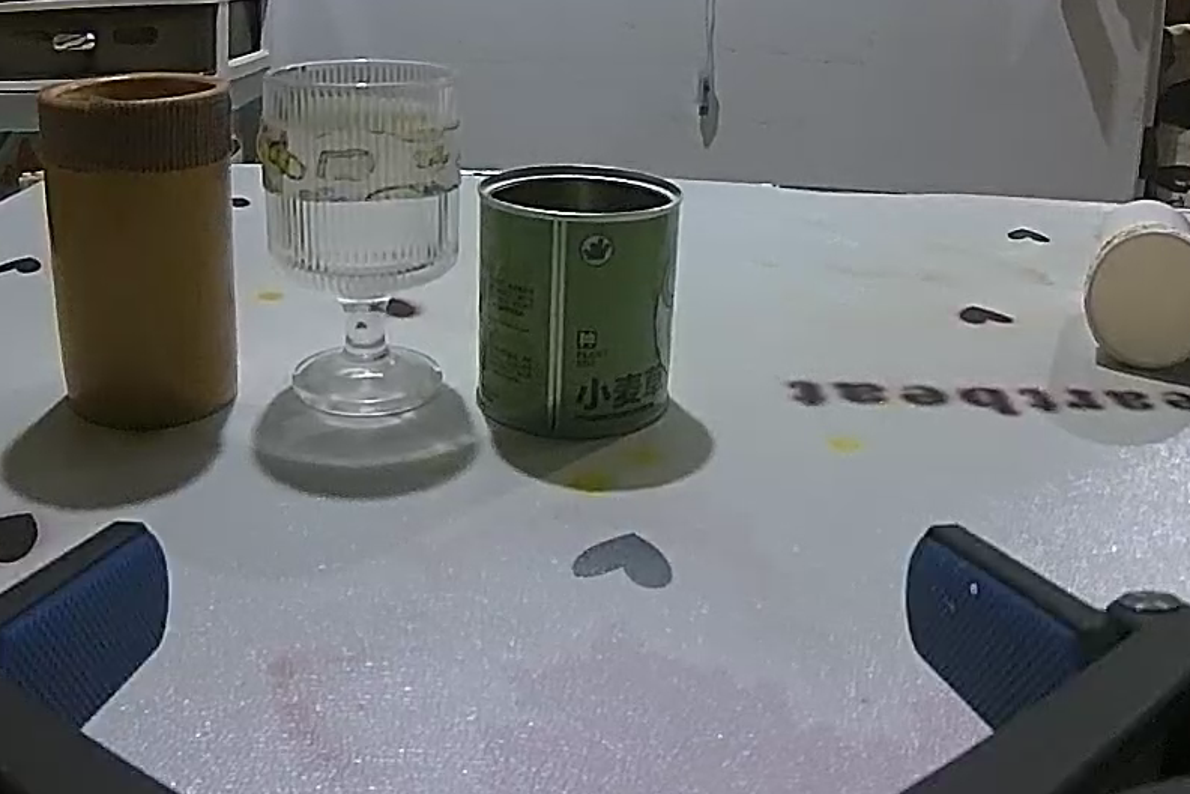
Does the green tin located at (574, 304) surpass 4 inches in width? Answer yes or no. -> no
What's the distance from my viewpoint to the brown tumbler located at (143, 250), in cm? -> 37.4 centimetres
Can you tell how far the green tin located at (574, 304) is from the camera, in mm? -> 383 millimetres
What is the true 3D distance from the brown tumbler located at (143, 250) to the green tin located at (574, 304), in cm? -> 15.1 centimetres
